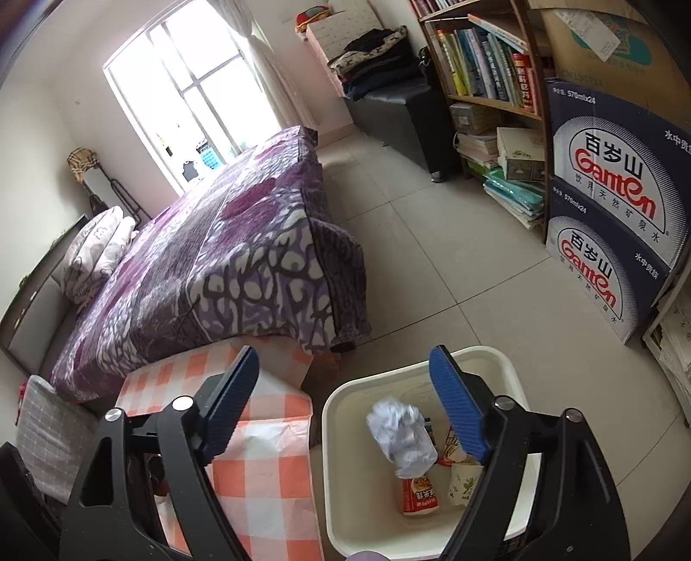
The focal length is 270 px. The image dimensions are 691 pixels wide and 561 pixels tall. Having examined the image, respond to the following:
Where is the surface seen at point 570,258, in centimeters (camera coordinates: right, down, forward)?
(56.1, -5.8, 48.7)

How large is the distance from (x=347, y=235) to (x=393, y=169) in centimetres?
95.8

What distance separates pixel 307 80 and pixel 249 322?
7.096 feet

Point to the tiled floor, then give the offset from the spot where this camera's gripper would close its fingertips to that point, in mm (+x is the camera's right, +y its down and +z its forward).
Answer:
(475, 276), offset (347, -52, 526)

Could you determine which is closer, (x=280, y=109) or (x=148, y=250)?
(x=148, y=250)

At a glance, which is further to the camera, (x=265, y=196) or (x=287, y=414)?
(x=265, y=196)

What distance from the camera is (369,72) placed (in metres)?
1.17

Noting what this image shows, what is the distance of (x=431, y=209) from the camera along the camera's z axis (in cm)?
92.2

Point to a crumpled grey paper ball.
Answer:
(402, 436)

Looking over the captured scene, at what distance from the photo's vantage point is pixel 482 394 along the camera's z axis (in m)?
0.07

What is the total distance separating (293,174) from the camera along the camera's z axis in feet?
2.19

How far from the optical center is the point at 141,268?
32.30 inches

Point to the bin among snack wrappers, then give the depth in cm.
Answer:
[421,496], 32.9 cm

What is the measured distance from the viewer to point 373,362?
610mm

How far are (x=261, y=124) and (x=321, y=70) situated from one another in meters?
0.73

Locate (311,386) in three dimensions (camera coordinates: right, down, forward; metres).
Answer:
(-0.085, 0.258, 0.618)

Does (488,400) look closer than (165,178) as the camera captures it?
Yes

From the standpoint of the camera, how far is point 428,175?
1103 mm

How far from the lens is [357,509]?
23.9 cm

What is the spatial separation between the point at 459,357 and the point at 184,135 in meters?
2.87
